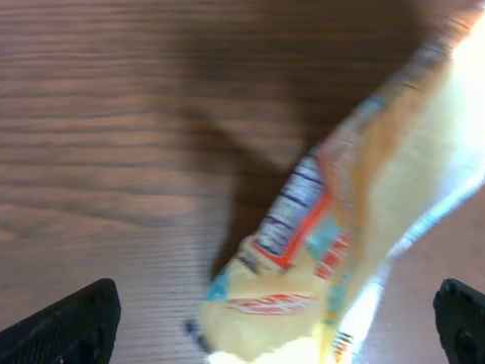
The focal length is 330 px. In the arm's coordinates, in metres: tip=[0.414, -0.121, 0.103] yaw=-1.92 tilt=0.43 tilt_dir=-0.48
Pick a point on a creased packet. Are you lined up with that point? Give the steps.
Creased packet: at (405, 160)
Where the gripper would land: (261, 230)
Gap right in the image ≈ 0.051 m
Gap up in the image ≈ 0.041 m
Image right, in the arm's axes = (cos(yaw), sin(yaw)) = (cos(-1.92), sin(-1.92)) = (-0.342, -0.940)
Image up, in the arm's axes = (-sin(yaw), cos(yaw)) = (0.940, -0.342)
Move = gap right × image right + gap up × image up = 0.051 × (-0.342, -0.940) + 0.041 × (0.940, -0.342) = (0.021, -0.062) m
Goal = tip + move = (0.414, -0.121) + (0.021, -0.062) = (0.435, -0.183) m
Distance to move = √(0.021² + (-0.062)²) = 0.065 m
Lined up (within 0.02 m)? 0.065 ≥ 0.02, so no
